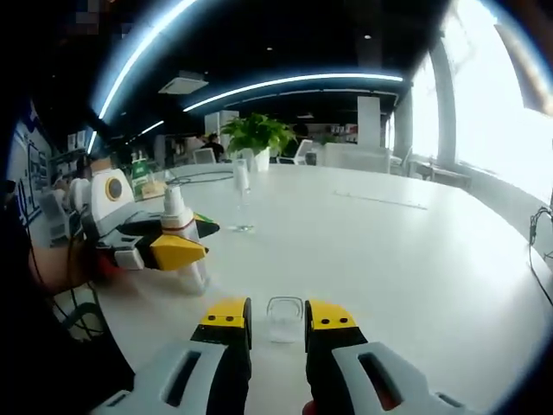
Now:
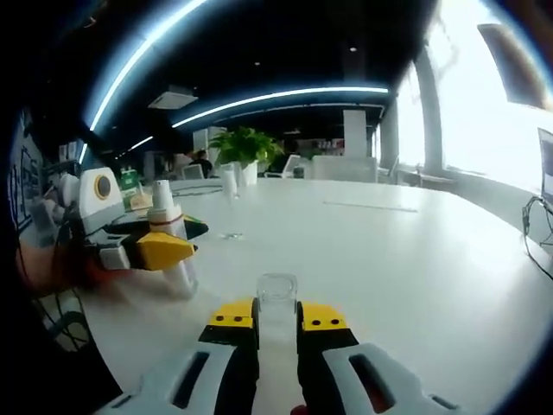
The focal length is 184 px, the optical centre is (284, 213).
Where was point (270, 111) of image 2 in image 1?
[282, 96]
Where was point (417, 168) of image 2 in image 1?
[430, 160]
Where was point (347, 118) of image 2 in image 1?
[361, 105]
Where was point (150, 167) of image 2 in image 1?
[161, 150]
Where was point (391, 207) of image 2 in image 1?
[402, 203]
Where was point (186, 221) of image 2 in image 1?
[197, 221]
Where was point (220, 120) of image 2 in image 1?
[232, 104]
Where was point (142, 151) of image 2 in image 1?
[152, 135]
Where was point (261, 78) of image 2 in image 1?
[273, 63]
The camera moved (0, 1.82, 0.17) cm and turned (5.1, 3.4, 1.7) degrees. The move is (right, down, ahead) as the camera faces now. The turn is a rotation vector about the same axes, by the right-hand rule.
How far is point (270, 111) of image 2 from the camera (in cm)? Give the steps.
In image 1: (282, 96)
Lens distortion: too large to triangulate
Depth ~ 460.2 cm
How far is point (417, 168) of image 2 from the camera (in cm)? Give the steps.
In image 1: (430, 160)
Lens distortion: too large to triangulate
Depth ~ 207.4 cm
